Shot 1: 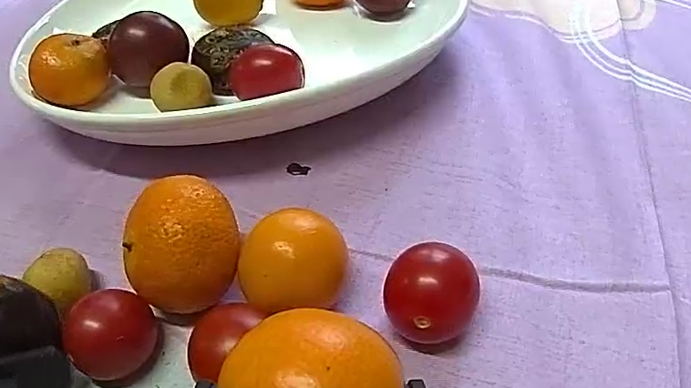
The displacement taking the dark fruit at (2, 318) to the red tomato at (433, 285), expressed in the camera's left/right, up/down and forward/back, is 12.1cm to the right, 0.9cm up and 1.6cm forward.
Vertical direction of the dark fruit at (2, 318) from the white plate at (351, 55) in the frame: down
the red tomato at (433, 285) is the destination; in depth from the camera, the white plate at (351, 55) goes closer
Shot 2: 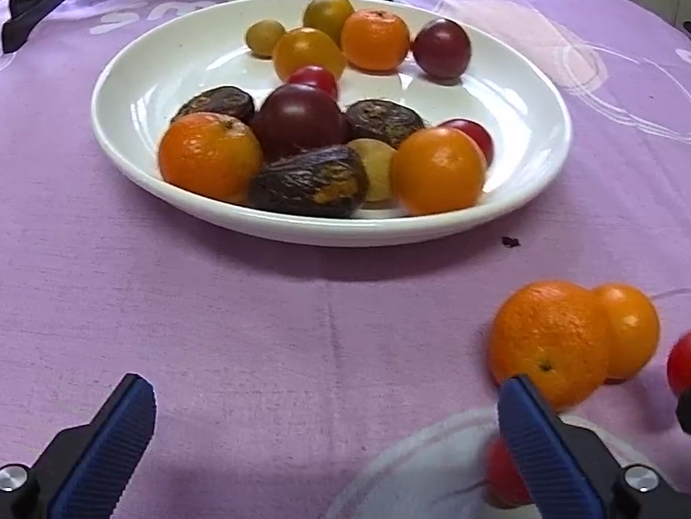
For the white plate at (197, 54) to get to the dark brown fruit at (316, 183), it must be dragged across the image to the right.
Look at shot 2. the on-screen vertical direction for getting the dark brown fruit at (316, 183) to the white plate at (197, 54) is up
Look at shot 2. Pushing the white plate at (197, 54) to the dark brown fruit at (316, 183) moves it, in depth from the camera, closer
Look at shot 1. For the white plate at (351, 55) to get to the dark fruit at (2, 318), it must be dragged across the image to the left.
